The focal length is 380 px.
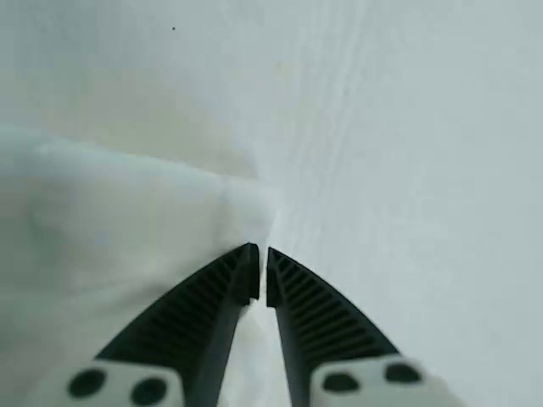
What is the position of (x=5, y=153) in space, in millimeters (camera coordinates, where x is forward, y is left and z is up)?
(144, 103, 19)

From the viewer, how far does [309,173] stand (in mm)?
155

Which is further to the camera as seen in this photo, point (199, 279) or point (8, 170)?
point (8, 170)

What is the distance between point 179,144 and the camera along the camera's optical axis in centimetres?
14.9

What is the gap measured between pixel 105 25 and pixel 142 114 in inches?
1.35

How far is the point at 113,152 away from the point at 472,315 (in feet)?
0.539

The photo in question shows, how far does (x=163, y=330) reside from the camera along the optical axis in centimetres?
9.1

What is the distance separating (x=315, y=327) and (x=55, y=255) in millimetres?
111

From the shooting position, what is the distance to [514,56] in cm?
15.7

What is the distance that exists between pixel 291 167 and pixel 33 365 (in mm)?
131

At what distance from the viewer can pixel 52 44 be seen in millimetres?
141

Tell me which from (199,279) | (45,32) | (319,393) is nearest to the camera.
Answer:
(319,393)

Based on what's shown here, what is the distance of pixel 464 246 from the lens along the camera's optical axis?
164 mm

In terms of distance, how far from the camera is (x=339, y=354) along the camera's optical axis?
0.085 meters

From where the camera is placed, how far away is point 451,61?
155 millimetres

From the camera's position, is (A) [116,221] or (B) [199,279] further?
(A) [116,221]

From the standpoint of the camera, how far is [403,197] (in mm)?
160

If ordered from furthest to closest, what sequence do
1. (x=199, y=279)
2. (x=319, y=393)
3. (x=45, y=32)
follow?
(x=45, y=32)
(x=199, y=279)
(x=319, y=393)

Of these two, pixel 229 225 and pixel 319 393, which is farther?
pixel 229 225

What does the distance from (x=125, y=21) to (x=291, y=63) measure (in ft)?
0.208

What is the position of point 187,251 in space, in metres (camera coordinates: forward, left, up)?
(0.154, 0.037, -0.019)

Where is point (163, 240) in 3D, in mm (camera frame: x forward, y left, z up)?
(153, 47, -15)

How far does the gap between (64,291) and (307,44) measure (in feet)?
0.447
